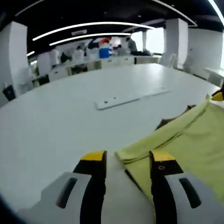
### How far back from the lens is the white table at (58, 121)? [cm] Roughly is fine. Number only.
24

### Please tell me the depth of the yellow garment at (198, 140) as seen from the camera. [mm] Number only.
129

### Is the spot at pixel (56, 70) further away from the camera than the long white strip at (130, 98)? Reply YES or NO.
YES

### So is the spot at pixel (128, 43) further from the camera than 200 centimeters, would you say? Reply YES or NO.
YES

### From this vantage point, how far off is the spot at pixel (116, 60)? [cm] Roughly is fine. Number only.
197

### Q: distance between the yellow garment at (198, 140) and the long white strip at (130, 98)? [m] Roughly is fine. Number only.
0.22

